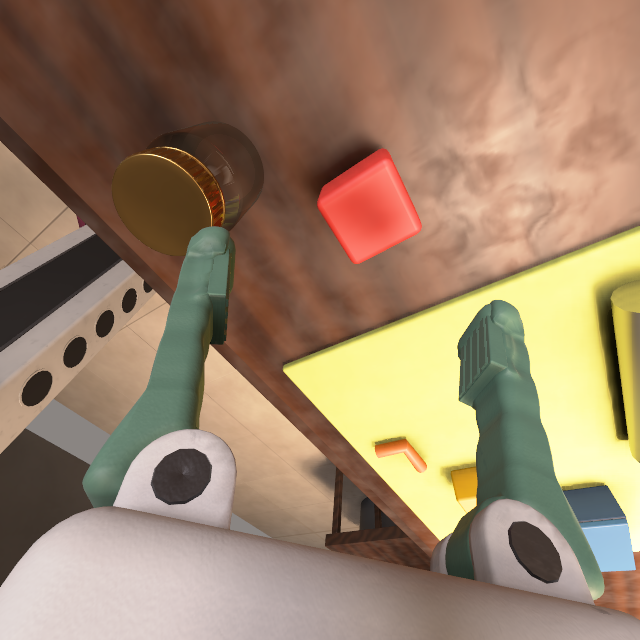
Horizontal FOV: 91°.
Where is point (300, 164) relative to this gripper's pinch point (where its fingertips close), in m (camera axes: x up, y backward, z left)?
(0.097, -0.086, 0.028)

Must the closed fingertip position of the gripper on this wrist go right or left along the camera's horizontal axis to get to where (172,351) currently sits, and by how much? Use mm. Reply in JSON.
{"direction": "left", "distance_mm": 50}

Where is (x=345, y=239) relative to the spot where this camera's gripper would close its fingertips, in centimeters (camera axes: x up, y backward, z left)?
(4.1, -7.4, -0.2)

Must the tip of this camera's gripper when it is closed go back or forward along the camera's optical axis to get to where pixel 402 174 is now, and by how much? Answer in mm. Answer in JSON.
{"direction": "forward", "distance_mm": 83}

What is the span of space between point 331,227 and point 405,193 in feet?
0.162

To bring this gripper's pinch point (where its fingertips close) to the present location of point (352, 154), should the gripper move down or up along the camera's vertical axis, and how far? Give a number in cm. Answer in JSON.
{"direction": "up", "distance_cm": 10.0}

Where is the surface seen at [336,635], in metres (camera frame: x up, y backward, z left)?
(-0.034, -0.034, -0.002)

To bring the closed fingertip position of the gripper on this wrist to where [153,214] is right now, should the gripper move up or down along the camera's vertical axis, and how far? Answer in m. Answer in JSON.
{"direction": "up", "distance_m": 0.041}

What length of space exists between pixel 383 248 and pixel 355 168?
0.177 feet

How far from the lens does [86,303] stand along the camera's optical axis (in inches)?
22.43

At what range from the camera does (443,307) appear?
26.9 centimetres

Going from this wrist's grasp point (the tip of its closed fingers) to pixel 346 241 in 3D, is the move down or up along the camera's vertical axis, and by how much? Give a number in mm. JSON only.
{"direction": "up", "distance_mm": 40}

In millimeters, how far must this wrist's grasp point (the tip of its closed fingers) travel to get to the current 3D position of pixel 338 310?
158

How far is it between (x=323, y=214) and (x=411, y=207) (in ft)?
0.179

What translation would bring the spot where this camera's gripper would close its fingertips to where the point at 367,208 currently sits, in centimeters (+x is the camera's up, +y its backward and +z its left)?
(5.7, -6.0, -1.5)

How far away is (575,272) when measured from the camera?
23.6cm

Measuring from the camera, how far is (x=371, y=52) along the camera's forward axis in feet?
0.592

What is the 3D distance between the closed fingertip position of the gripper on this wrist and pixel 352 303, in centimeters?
15.3

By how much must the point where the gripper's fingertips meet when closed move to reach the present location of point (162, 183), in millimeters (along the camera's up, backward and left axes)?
(53, -14, 89)

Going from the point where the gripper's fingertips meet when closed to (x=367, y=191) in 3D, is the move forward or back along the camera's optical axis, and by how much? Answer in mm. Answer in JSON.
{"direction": "forward", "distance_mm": 54}
